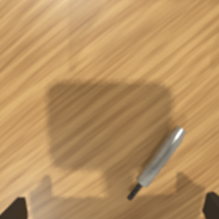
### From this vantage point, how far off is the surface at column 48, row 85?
approximately 5 in

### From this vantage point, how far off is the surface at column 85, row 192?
approximately 6 in

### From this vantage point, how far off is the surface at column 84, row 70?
approximately 5 in

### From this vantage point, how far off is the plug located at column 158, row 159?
approximately 6 in

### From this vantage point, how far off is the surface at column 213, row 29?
approximately 5 in

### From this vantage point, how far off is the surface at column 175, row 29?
approximately 5 in

